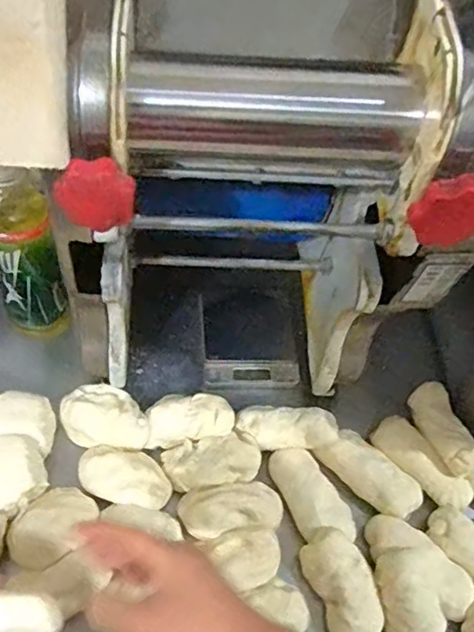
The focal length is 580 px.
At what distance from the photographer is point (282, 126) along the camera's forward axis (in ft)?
1.430

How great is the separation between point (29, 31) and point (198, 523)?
39.7 centimetres

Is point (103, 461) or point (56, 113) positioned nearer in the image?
point (56, 113)

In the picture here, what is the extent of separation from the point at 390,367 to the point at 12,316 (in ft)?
1.476

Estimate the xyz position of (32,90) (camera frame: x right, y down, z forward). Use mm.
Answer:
(-109, -115, 321)

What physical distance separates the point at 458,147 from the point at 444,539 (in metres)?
0.357

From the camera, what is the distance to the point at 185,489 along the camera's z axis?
0.542 meters

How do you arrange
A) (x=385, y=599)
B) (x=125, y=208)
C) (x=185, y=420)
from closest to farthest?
(x=125, y=208), (x=385, y=599), (x=185, y=420)

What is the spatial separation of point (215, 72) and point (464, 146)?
158 millimetres

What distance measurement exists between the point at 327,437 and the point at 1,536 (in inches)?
12.87

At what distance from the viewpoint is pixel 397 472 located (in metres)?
0.572

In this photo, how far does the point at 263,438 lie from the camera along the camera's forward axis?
0.582 m

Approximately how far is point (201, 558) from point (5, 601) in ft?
0.453

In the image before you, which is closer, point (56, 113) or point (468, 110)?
point (56, 113)

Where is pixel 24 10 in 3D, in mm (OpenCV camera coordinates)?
(-107, -148, 311)

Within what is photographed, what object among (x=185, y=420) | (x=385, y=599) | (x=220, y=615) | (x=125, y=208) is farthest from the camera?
(x=185, y=420)

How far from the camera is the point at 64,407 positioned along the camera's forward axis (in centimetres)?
57.3

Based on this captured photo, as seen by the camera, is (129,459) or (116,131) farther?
(129,459)

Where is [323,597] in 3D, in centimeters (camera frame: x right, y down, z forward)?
(8.0, 26.0, 50.6)

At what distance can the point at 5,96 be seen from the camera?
31.6 centimetres

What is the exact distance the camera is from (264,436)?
582 millimetres

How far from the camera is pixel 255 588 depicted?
48.6 cm

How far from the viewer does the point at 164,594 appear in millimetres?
323
